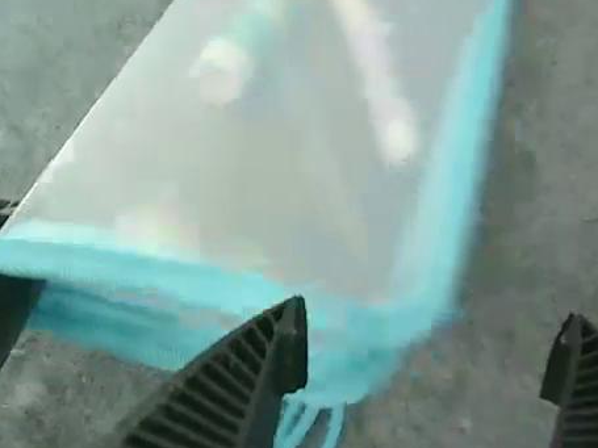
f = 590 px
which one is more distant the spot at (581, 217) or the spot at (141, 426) The spot at (581, 217)
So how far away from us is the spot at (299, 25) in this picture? Roughly 28.5 cm
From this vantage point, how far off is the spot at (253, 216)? Roughly 24.8 cm
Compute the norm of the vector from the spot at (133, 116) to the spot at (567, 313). Roughly 21.5 cm
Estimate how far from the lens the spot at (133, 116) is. Roughly 27.3 cm
